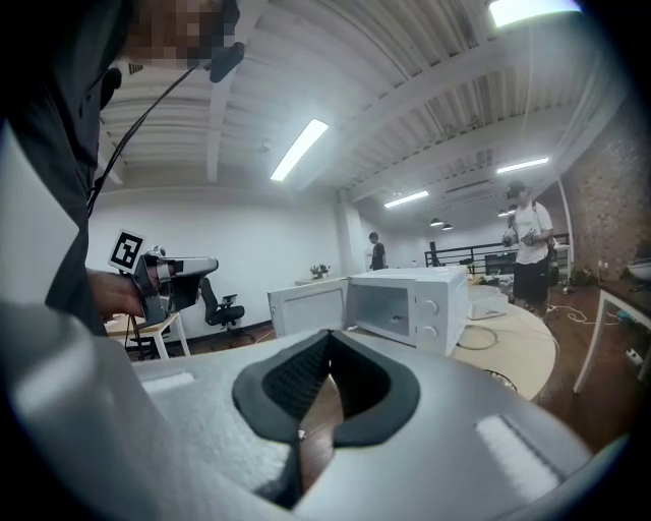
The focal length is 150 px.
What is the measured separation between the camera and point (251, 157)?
6.848ft

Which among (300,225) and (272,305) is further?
(300,225)

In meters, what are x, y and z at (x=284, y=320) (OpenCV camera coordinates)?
(-0.168, 0.229, 0.536)

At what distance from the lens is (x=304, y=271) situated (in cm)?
311.3

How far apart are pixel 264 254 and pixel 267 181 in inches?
57.81

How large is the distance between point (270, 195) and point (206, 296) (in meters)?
2.103

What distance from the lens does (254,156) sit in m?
2.074

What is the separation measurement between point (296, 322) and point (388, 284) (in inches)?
14.36

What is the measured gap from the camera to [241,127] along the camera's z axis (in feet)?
4.776

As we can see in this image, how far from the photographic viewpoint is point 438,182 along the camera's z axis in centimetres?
345.6

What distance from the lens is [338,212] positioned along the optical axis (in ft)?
12.443

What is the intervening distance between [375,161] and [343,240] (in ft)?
6.301

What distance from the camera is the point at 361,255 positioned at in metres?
3.785

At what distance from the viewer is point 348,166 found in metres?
2.767

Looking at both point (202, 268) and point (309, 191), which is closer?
point (202, 268)

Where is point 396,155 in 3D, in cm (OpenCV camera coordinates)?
(124.9, -194.2, 243.0)

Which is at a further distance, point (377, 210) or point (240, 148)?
point (377, 210)
